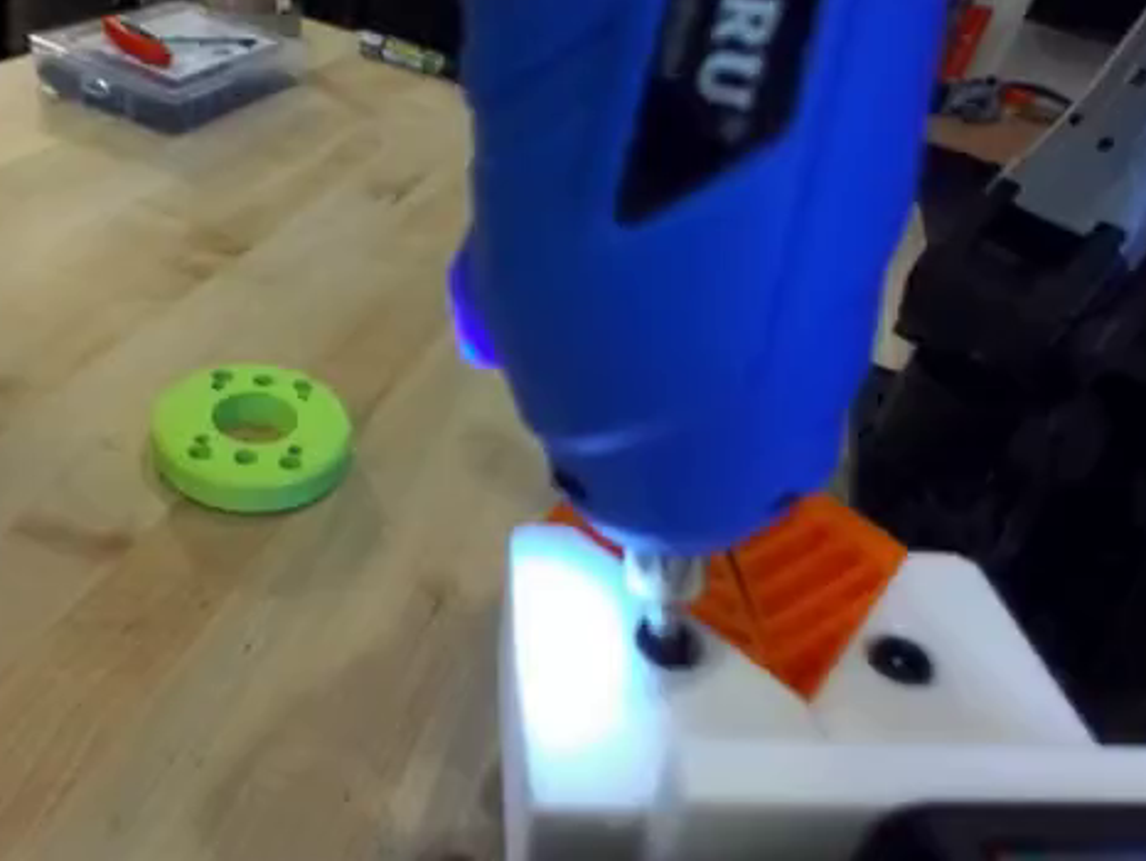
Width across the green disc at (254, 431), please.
8.4 cm
